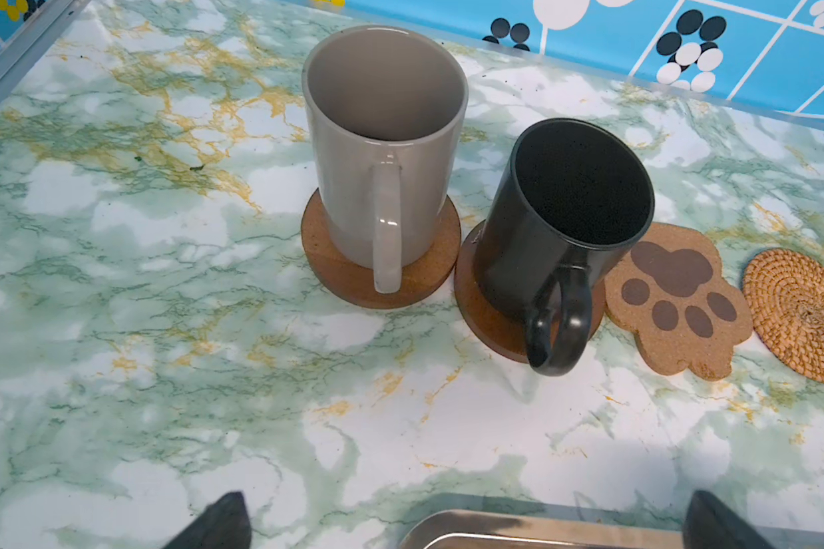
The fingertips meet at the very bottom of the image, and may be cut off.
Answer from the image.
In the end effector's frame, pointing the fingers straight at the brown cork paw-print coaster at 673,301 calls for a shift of 16 cm to the right and 9 cm down.
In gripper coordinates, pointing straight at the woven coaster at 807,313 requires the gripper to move down.
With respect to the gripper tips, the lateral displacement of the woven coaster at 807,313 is 27 cm to the right.
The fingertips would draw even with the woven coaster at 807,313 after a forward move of 23 cm.
